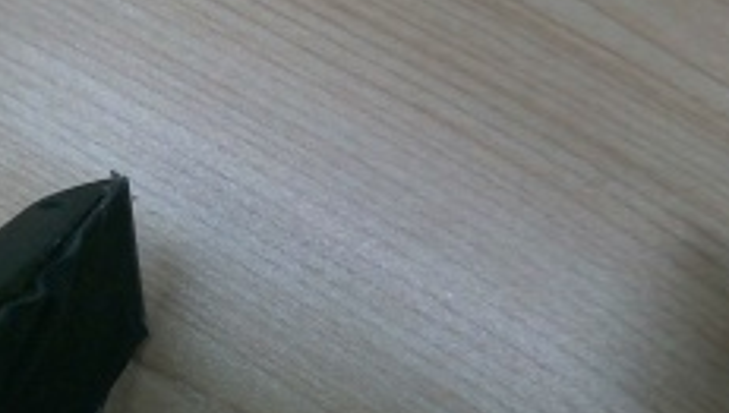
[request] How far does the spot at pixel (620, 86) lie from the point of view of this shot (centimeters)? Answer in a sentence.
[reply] The spot at pixel (620, 86) is at a depth of 11.3 cm.
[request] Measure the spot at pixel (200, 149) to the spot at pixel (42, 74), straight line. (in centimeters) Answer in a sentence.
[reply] The estimated distance from the spot at pixel (42, 74) to the spot at pixel (200, 149) is 3.0 cm.
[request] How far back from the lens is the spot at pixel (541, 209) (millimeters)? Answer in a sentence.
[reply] In this image, the depth of the spot at pixel (541, 209) is roughly 107 mm.
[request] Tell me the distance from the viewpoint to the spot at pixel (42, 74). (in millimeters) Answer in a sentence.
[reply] Seen from the camera, the spot at pixel (42, 74) lies at a depth of 113 mm.
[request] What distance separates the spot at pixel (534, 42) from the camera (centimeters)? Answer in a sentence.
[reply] The z-distance from the camera to the spot at pixel (534, 42) is 11.5 cm.
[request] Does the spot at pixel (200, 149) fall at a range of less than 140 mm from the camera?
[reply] Yes
